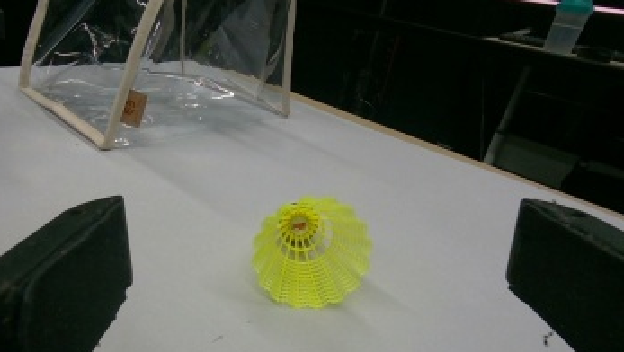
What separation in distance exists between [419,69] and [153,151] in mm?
1720

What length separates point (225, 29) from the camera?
0.45 metres

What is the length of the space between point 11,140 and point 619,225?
555 mm

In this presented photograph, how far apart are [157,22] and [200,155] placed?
0.14m

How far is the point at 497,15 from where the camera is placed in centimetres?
150.3

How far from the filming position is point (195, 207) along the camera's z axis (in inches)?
11.31

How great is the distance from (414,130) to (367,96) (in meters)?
0.29

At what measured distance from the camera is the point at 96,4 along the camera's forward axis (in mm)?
406

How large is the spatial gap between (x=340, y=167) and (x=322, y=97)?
1.41 meters

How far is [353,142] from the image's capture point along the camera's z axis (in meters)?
0.47

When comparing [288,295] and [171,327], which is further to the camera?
[288,295]

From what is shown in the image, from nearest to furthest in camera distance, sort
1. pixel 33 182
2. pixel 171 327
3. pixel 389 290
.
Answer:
pixel 171 327
pixel 389 290
pixel 33 182

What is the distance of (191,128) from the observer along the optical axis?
1.403 ft

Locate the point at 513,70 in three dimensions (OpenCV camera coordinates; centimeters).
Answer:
(78.9, -41.3, 159.8)

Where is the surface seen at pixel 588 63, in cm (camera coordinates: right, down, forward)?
(64.2, -26.1, 95.5)

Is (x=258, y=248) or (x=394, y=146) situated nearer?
(x=258, y=248)

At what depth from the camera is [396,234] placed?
30.4cm

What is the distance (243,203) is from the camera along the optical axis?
30.5 cm

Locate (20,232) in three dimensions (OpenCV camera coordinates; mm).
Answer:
(-179, 35, 226)

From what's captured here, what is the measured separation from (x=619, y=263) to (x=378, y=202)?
278 mm

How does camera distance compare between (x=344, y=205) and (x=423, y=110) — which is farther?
(x=423, y=110)

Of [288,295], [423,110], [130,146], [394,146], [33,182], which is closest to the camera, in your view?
[288,295]

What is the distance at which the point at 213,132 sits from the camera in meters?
0.43
